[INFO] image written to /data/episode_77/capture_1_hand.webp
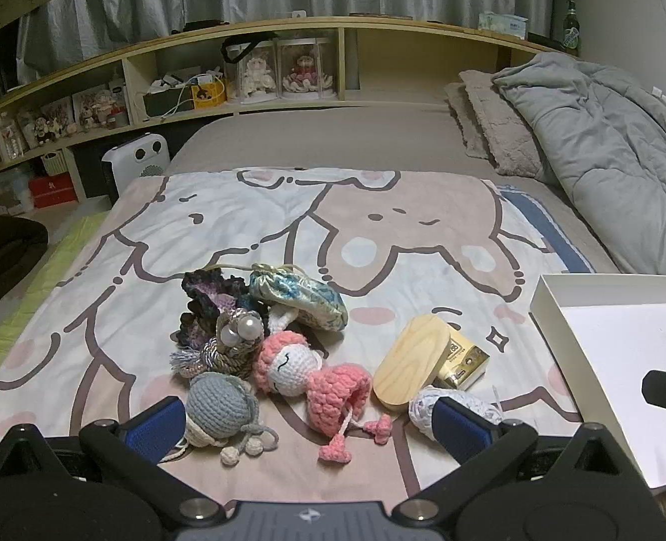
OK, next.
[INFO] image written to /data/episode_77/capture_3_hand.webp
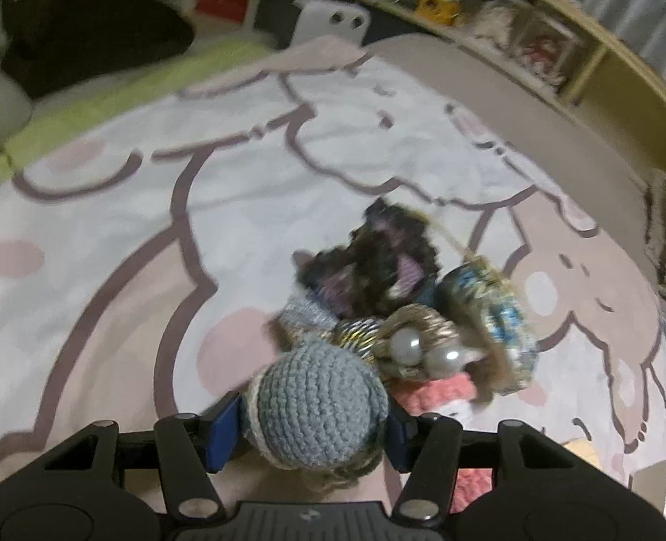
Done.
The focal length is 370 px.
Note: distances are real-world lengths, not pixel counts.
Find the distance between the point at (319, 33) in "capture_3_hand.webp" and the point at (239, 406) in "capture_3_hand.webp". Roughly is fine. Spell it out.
one hundred one centimetres
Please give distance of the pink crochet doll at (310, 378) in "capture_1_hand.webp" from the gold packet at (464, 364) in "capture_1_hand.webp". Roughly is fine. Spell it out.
fourteen centimetres
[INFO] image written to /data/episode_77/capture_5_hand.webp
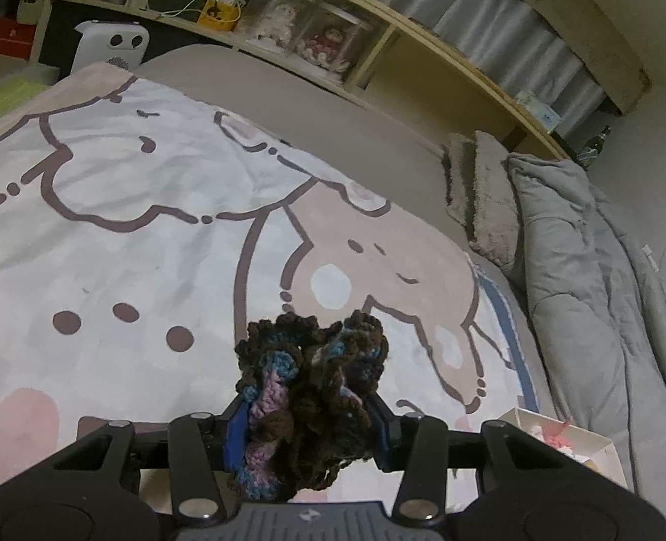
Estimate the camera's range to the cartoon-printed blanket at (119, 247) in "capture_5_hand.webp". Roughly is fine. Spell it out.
twenty-six centimetres
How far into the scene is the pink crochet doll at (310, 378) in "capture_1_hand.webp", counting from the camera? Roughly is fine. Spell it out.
twenty-nine centimetres
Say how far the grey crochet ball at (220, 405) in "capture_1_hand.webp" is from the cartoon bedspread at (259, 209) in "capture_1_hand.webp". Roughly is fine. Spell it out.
thirty-nine centimetres
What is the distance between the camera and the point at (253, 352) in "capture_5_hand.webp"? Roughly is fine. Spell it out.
fourteen centimetres
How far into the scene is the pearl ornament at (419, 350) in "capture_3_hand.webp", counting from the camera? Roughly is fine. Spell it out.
seventeen centimetres
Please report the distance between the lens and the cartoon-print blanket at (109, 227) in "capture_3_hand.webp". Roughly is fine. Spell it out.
twenty-one centimetres
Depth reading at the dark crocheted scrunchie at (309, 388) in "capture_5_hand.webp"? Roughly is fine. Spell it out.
thirteen centimetres
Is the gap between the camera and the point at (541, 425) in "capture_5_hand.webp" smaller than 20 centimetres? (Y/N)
N
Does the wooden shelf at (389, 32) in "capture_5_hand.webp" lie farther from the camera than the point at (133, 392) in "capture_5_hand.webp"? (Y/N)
Y
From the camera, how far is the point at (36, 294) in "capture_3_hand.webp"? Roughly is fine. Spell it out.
seventeen centimetres
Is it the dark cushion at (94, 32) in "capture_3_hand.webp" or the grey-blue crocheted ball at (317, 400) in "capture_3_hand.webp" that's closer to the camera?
the grey-blue crocheted ball
